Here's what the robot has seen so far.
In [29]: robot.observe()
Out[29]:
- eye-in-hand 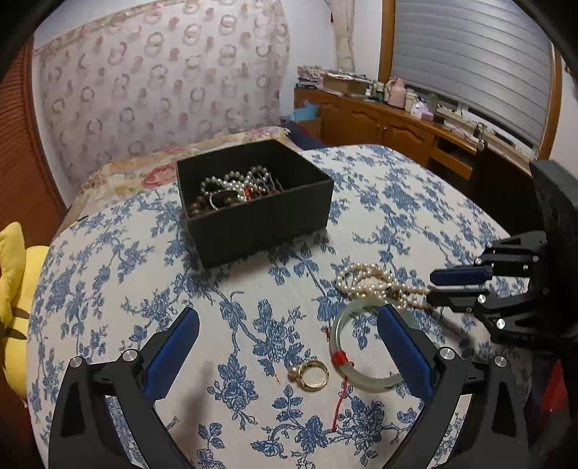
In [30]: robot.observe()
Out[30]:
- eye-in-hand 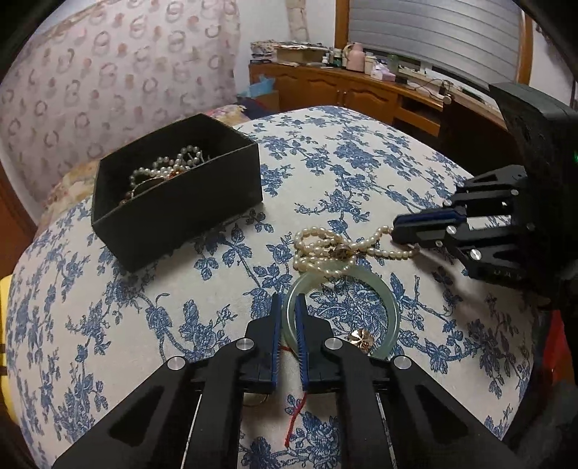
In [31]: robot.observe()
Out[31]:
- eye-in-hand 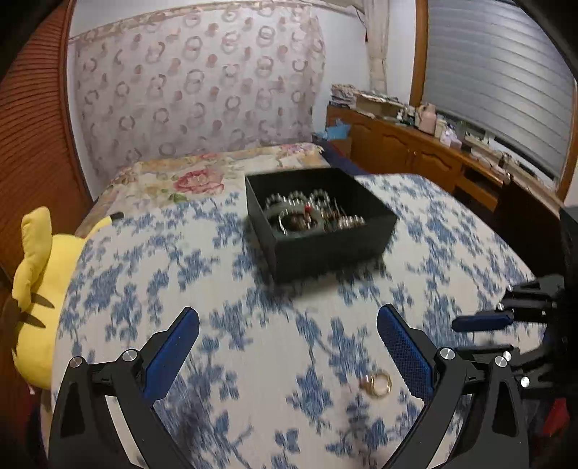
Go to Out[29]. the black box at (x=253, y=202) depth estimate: 16.1 cm
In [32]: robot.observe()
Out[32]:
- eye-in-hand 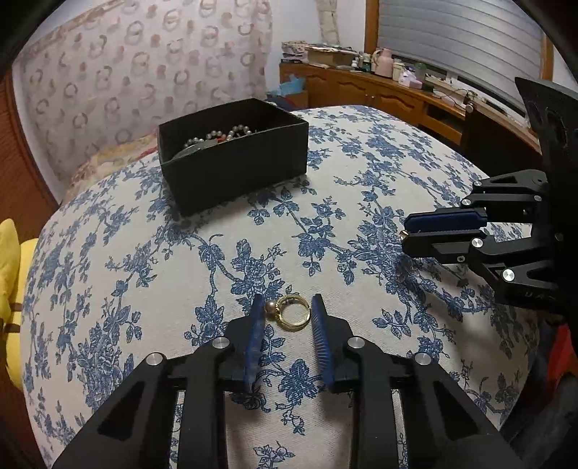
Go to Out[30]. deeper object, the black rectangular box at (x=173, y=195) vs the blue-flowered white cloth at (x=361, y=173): the blue-flowered white cloth
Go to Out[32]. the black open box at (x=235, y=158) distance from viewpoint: 16.3 cm
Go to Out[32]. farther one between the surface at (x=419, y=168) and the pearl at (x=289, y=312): the surface at (x=419, y=168)
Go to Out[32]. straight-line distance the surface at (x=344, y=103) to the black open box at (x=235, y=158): 163.1 cm
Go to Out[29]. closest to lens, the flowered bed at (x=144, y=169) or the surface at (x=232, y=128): the flowered bed at (x=144, y=169)
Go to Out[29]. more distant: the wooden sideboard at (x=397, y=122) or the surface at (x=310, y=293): the wooden sideboard at (x=397, y=122)
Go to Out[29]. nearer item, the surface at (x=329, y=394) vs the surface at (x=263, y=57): the surface at (x=329, y=394)
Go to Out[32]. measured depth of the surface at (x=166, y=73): 120.9 cm
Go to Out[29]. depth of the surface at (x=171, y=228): 22.3 cm
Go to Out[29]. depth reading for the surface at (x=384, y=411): 10.5 cm
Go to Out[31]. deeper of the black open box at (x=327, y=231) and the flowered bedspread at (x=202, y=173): the flowered bedspread
